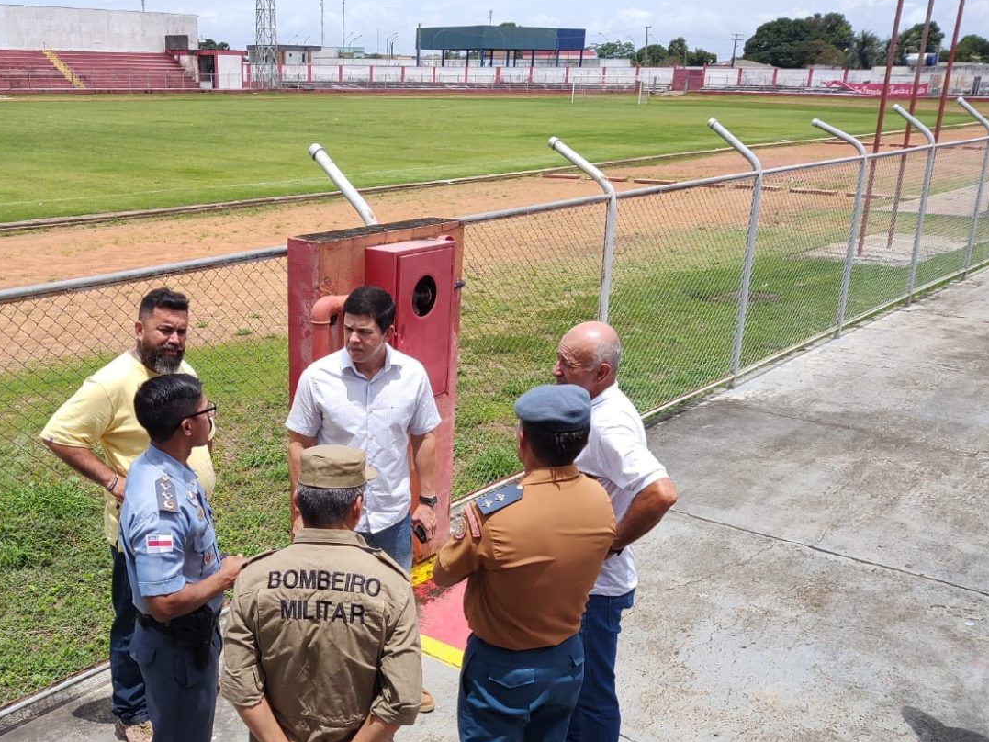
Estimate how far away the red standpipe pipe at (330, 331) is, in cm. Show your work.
Edges: (328, 295), (324, 357)
Physical size ≈ 29.3 cm
Size in the image = √((328 - 324)² + (357 - 295)²) = 62 px
Focal length ≈ 1030 px
Depth = focal length × physical size / size in the image = 1030 × 29.3 / 62 = 486.8 cm
